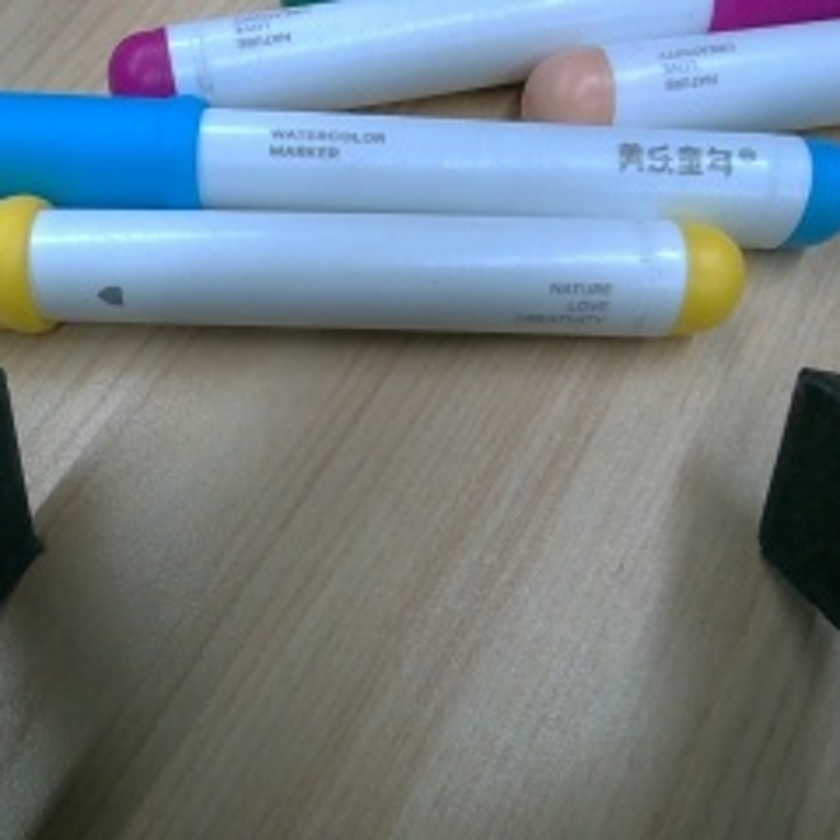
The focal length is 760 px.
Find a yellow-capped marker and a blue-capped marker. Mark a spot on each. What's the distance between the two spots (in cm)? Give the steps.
Yellow-capped marker: at (12, 264), depth: about 9.3 cm
Blue-capped marker: at (75, 148), depth: about 10.0 cm
Offset in the image plane: about 1.7 cm
Depth offset = 10.0 - 9.3 = 0.7 cm
Total distance = sqrt(offset in the image plane^2 + depth offset^2) = sqrt(1.7^2 + 0.7^2) = 1.8 cm
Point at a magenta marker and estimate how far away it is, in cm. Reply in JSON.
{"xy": [327, 57], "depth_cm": 10.9}
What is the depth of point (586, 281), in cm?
9.6
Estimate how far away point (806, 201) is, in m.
0.101
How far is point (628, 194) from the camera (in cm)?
10.1
